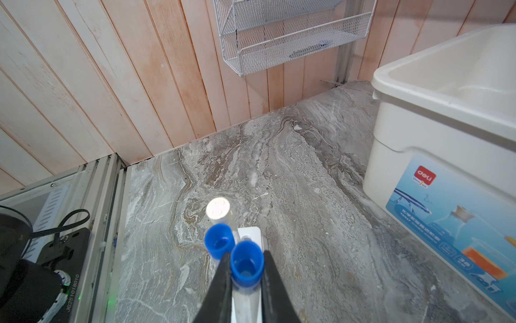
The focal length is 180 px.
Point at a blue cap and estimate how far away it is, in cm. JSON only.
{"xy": [248, 260], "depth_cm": 8.2}
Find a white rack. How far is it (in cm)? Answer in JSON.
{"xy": [269, 31], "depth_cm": 45.2}
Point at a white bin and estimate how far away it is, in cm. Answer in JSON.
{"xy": [439, 179], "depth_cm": 17.0}
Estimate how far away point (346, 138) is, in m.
0.384
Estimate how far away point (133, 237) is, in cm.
29.7
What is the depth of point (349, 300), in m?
0.198
